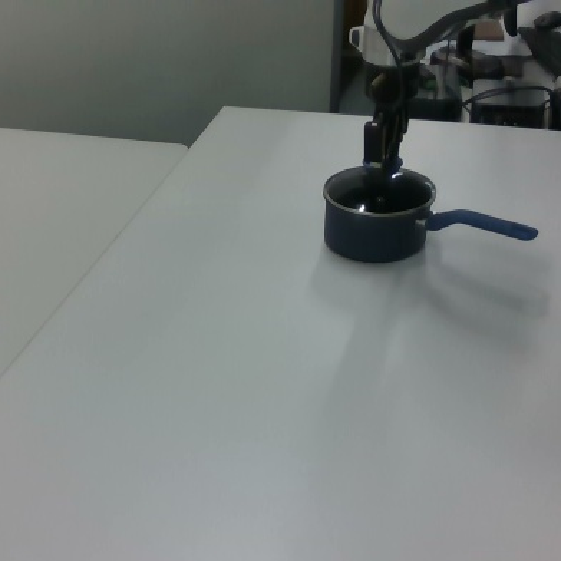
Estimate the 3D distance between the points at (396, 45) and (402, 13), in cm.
4.5
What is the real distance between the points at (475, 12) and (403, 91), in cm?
22.8
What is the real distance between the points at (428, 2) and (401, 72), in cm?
19.5
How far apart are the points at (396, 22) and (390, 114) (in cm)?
21.1
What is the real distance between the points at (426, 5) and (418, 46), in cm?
5.4
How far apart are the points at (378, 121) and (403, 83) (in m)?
0.061
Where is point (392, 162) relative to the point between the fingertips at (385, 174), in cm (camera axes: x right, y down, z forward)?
1.5, -2.1, 1.4
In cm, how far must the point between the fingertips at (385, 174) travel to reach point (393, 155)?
3.4
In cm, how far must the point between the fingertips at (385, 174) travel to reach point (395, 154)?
3.6
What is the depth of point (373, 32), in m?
1.200
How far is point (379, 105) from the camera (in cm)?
125.7
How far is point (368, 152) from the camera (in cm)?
128.1
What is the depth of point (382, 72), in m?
1.246
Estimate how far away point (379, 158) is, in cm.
127.8
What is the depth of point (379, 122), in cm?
125.7
